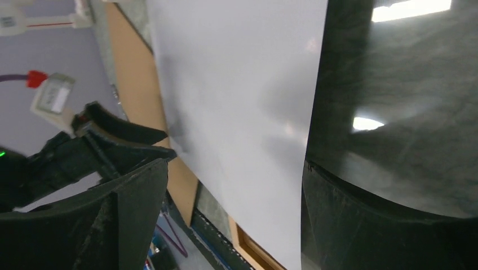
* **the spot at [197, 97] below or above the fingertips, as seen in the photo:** Above.
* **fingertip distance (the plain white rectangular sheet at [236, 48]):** 10.8 cm.
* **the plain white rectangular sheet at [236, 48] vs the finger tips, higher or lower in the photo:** Higher.
